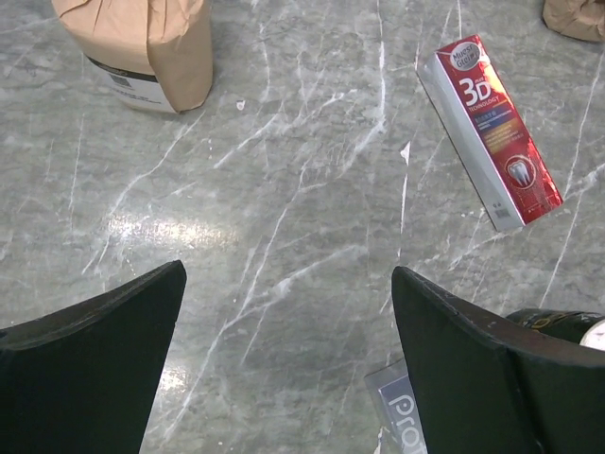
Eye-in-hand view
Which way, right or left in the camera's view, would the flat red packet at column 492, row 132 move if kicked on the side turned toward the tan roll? right
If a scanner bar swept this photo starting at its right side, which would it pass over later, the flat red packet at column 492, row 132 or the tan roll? the tan roll
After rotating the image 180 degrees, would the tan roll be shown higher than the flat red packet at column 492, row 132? no
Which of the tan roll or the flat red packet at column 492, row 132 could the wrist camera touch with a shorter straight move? the tan roll
